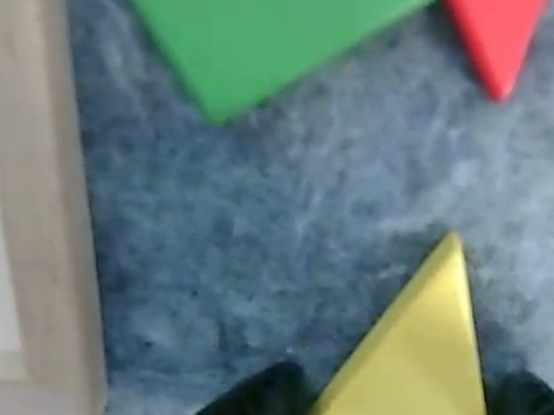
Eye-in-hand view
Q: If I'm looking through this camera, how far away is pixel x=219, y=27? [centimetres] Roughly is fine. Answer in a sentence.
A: The estimated depth of pixel x=219, y=27 from the camera is 9 cm.
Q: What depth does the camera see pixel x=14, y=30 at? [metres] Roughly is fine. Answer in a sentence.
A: Relative to the camera, pixel x=14, y=30 sits at a depth of 0.09 m.
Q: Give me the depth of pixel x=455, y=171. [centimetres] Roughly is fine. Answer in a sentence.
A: The camera sees pixel x=455, y=171 at a depth of 10 cm.
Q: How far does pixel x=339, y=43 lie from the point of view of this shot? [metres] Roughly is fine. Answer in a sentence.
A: The camera sees pixel x=339, y=43 at a depth of 0.09 m.
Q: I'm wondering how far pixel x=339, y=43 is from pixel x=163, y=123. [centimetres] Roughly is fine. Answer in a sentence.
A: Measured point to point, pixel x=163, y=123 and pixel x=339, y=43 are 3 cm apart.
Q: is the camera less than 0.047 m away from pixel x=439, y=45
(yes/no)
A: No
